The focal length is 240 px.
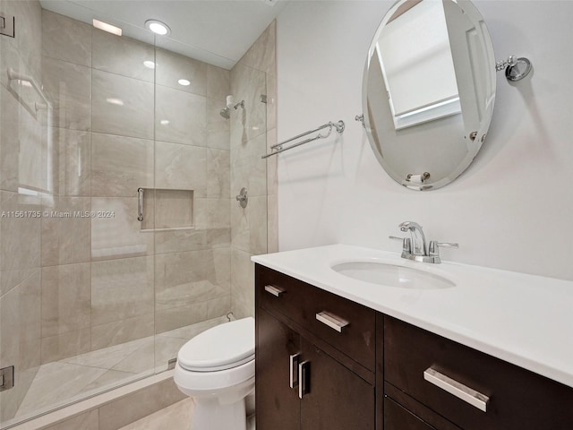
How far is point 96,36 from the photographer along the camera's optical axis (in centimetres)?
172

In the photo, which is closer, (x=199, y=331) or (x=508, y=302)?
(x=508, y=302)

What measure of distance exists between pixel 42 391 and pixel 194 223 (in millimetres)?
1310

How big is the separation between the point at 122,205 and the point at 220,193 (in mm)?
753

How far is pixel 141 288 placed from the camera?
6.15 ft

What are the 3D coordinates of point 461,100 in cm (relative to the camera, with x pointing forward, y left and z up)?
(79, -58, 38)

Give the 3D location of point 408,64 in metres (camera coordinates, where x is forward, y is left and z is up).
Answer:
(0.93, -0.47, 0.58)

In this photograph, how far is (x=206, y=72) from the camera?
213cm

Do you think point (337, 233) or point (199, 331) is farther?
point (199, 331)

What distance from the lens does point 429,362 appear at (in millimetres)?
441

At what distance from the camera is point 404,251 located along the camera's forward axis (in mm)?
889

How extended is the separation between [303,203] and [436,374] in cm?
111

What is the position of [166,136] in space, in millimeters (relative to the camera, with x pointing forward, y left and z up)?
(1970, 981, 643)

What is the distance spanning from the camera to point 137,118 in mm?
1862

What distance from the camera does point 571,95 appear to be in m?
0.61

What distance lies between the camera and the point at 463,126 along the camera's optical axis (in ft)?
2.58

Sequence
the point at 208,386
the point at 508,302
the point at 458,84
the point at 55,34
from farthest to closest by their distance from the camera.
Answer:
the point at 55,34 → the point at 208,386 → the point at 458,84 → the point at 508,302

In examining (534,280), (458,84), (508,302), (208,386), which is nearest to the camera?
(508,302)

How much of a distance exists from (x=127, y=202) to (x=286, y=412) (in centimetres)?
177

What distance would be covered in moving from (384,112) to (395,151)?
181mm

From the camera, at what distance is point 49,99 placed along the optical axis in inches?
61.7

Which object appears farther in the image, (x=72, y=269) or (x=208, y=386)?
(x=72, y=269)

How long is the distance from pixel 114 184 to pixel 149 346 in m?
1.23
